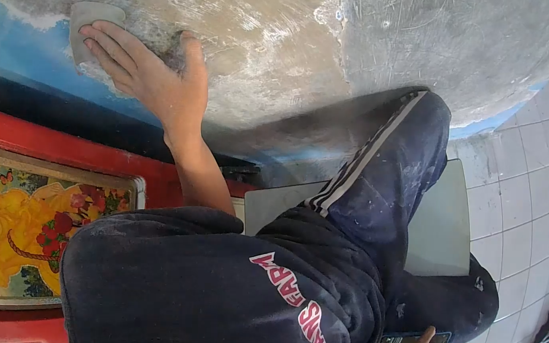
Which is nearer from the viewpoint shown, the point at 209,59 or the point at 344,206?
the point at 209,59

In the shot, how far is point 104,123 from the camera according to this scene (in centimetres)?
42.6

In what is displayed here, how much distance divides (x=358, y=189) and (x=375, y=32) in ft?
0.821

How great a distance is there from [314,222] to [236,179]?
0.448 meters

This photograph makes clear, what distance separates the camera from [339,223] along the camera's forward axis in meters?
0.409

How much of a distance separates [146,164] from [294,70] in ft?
1.032

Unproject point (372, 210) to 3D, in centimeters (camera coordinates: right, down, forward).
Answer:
(17.1, 6.8, 39.7)

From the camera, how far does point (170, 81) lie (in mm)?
229

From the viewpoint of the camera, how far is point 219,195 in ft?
1.128

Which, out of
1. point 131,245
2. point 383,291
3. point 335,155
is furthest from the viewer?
point 335,155

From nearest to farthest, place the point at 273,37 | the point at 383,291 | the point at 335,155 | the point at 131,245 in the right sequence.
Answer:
the point at 131,245 < the point at 273,37 < the point at 383,291 < the point at 335,155

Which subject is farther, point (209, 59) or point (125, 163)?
point (125, 163)

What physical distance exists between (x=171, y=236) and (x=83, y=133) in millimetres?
409

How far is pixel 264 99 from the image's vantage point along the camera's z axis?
1.432 feet

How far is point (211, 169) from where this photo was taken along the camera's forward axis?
12.81 inches

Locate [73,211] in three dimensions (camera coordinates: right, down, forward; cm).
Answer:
(-30.4, 6.7, 27.8)

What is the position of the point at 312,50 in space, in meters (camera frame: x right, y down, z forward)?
(0.055, -0.162, 0.300)

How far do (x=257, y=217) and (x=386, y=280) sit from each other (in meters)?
0.381

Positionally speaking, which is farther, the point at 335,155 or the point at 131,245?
the point at 335,155

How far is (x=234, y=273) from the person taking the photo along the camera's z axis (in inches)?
8.47

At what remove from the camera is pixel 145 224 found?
20.0 cm

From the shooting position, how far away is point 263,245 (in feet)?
0.977

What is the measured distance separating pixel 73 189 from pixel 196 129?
0.231 m
